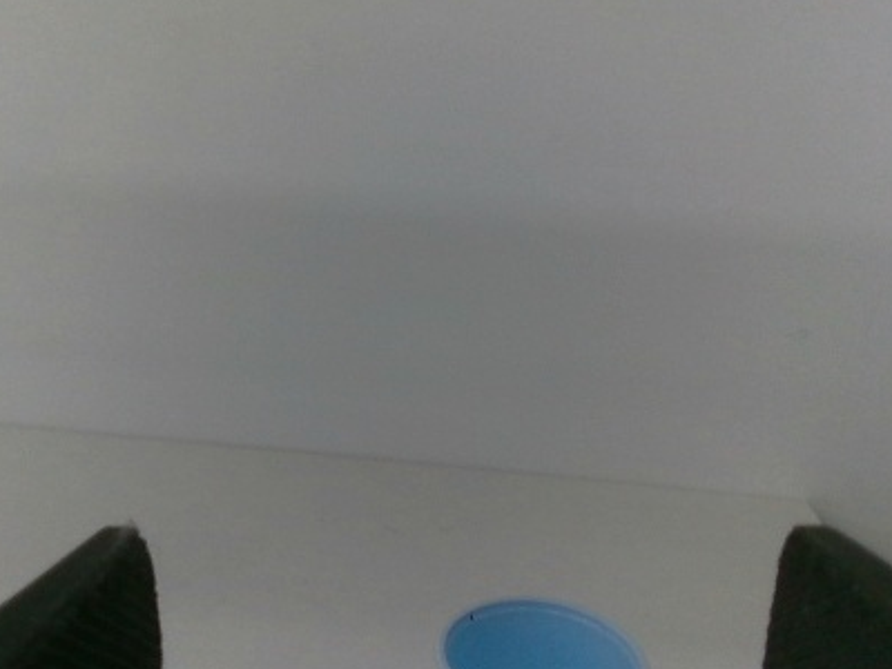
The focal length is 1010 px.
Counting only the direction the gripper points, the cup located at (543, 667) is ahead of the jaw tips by 20 cm.
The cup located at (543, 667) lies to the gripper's right.
